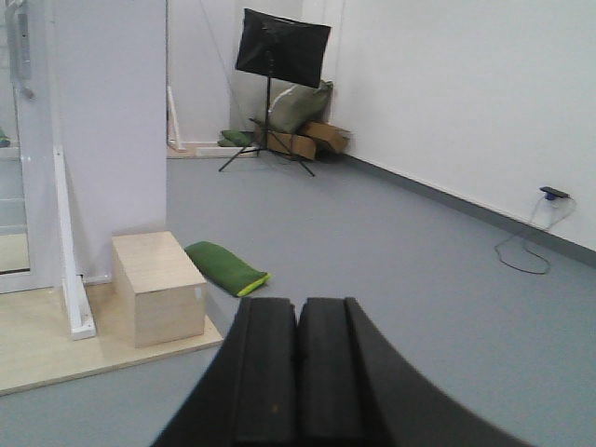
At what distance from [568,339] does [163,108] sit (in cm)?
192.3

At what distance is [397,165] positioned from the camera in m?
3.998

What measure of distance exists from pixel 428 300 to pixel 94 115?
1627 mm

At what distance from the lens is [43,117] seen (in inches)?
66.35

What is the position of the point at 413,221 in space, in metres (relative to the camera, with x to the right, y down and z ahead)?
(0.806, 0.088, 3.168)

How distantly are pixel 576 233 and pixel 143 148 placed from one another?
2477 millimetres

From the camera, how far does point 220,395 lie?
0.087 metres

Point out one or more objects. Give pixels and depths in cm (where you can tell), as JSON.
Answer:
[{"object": "door", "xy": [11, 186]}, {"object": "floor cable", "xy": [526, 252]}, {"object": "grey handle", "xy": [20, 45], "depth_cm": 156.8}, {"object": "black music stand", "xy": [280, 56], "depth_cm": 412.2}]

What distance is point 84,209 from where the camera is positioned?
6.067 ft

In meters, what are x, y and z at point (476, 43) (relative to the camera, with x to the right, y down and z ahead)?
(1.250, -1.151, 3.231)

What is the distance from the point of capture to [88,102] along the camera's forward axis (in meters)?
1.755

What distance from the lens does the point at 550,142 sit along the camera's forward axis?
9.338 feet

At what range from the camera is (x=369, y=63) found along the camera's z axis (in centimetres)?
421.3

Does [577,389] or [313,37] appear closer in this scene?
[577,389]

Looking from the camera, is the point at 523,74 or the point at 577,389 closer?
the point at 577,389

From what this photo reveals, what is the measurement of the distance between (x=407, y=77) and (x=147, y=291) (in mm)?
3009

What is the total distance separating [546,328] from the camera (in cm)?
200.2

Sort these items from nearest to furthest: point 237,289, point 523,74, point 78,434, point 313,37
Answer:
point 78,434 → point 237,289 → point 523,74 → point 313,37
